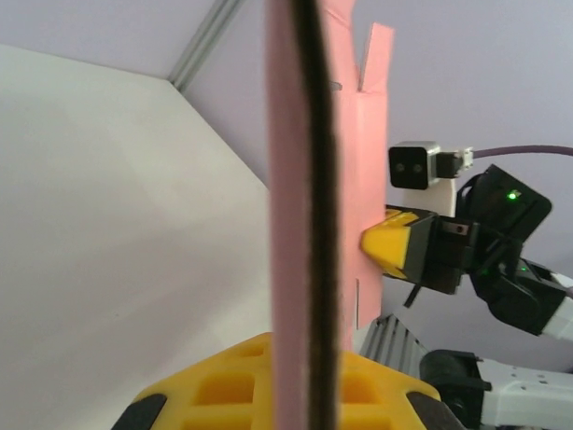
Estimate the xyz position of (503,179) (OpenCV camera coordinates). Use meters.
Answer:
(0.201, -0.033, 0.339)

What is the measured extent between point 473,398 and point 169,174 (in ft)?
1.684

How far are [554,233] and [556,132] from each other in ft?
0.583

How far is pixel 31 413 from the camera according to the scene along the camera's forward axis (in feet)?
0.836

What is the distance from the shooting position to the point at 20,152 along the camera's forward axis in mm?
412

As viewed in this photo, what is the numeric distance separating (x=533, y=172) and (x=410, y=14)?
1.176ft

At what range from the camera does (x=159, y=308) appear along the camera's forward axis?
39.2cm

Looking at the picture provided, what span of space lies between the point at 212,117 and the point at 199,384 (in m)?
0.855

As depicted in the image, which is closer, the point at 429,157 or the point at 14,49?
the point at 429,157

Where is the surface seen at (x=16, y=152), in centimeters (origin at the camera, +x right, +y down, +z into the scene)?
(-30.7, -7.1, 40.8)

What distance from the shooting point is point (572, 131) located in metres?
0.610

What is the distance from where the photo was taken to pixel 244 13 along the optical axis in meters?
0.778

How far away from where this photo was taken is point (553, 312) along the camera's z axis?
0.347 metres

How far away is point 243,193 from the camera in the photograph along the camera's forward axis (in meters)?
0.715

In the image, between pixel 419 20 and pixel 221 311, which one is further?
pixel 419 20

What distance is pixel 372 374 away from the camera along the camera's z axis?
0.070 meters

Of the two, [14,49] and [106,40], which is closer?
[14,49]

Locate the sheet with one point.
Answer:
(300, 178)
